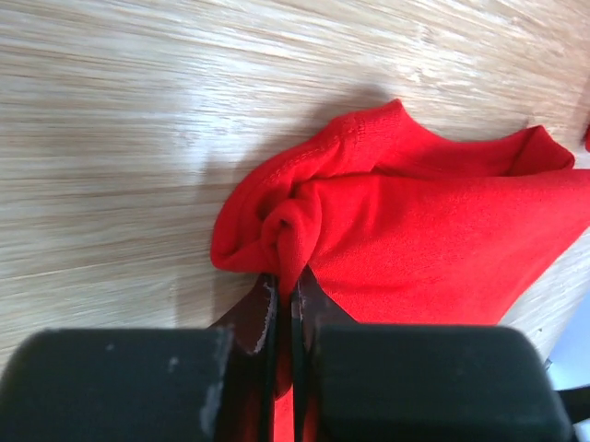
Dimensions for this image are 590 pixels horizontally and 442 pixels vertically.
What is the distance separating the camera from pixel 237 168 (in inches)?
4.81

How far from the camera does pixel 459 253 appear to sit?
0.560 feet

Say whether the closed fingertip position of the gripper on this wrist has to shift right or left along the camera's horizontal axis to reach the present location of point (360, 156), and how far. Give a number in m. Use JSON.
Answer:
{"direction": "right", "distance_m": 0.028}

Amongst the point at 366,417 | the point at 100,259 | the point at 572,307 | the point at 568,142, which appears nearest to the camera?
the point at 366,417

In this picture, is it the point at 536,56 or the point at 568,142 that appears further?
the point at 568,142

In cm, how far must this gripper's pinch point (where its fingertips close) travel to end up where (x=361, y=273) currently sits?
3.1

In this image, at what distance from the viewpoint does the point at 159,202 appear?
0.11m

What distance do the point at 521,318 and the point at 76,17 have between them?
496 millimetres

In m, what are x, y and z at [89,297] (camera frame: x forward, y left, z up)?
(0.112, 0.064, -0.023)

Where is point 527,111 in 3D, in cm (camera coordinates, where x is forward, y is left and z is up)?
(22.0, -14.3, 6.8)

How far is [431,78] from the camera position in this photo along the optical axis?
158mm

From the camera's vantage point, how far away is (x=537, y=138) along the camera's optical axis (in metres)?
0.21

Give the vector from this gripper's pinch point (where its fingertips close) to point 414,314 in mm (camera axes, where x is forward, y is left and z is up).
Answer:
(32, -63, -28)

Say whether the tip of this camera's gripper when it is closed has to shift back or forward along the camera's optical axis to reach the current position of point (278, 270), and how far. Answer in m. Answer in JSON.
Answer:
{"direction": "back", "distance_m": 0.022}

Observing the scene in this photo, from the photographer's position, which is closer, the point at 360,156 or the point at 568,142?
the point at 360,156

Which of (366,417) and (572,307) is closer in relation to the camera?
(366,417)

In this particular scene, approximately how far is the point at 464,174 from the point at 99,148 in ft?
0.56

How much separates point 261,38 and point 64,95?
2.20 inches

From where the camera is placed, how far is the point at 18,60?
79 millimetres

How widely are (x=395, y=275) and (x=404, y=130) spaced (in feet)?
0.21

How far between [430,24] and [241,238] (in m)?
0.11

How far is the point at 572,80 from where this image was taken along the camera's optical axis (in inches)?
9.28

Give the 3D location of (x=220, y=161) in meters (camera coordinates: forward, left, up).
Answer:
(0.118, 0.024, 0.020)

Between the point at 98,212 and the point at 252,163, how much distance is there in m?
0.05

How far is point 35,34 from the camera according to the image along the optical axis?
79 millimetres

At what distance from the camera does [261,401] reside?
0.193 feet

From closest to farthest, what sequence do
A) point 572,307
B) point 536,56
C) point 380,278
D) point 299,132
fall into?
point 299,132 < point 380,278 < point 536,56 < point 572,307
